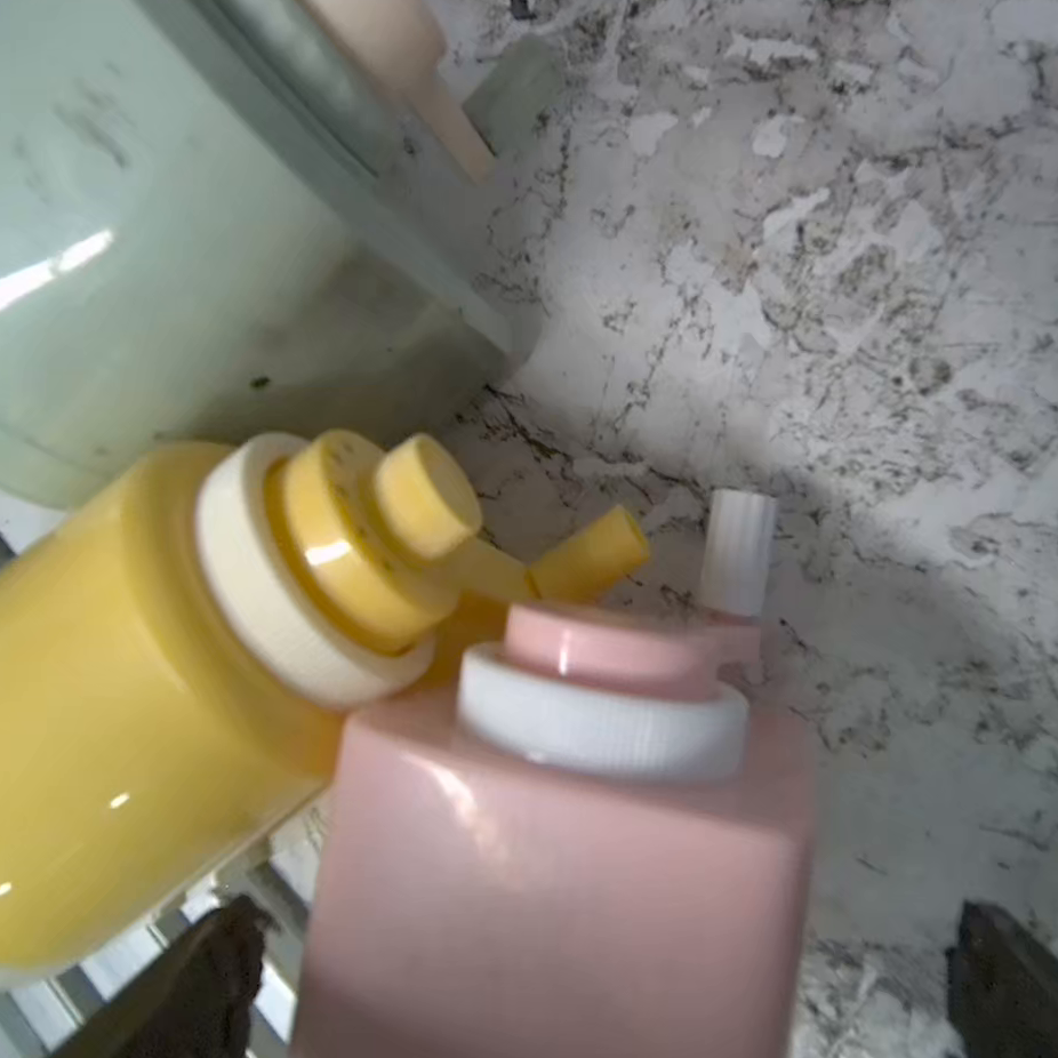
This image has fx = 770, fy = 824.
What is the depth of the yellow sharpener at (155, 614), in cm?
8.5
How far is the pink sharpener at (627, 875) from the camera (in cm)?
8.1
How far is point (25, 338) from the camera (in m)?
0.089
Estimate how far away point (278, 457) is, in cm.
9.5
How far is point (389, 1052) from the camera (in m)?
0.080
